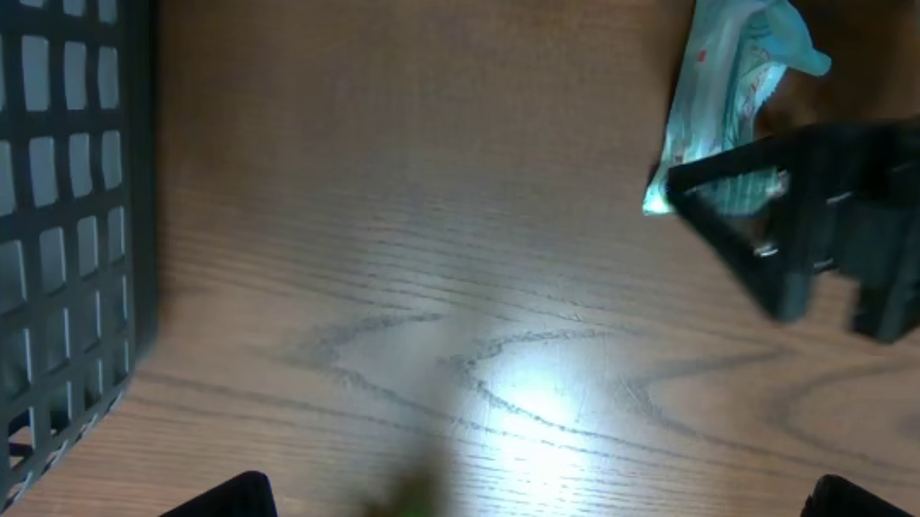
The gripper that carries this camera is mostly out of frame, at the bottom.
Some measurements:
Find the gripper displacement, left-right and up-down in the camera view, that aligns it with the teal packet at (729,103).
(A) right by 9.0 centimetres, down by 4.5 centimetres (B) left by 9.0 centimetres, up by 4.5 centimetres (C) right by 9.0 centimetres, up by 4.5 centimetres (D) left by 9.0 centimetres, down by 4.5 centimetres
C
After going 26 centimetres forward, am I still short of the basket at (53,257)?
(A) Yes (B) No
B
What's the along-axis gap between the gripper tips and the teal packet at (729,103)?
(A) 215.2 centimetres (B) 20.4 centimetres (C) 98.1 centimetres (D) 44.8 centimetres
B
So is the basket at (53,257) left of the fingers, or right of them?
(A) left (B) right
A
